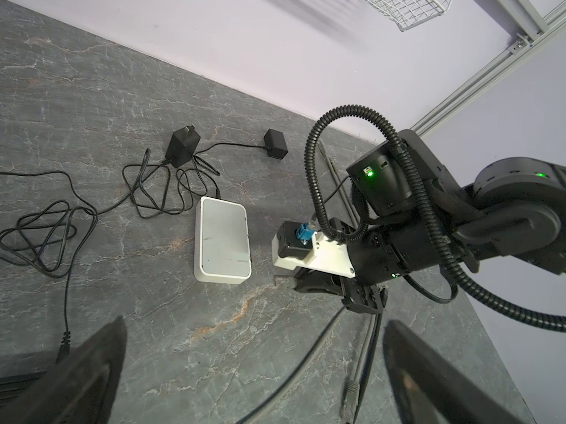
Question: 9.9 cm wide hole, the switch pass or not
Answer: yes

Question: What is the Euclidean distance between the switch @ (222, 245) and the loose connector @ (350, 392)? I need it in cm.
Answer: 24.0 cm

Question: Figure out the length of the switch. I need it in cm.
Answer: Estimated 10.6 cm.

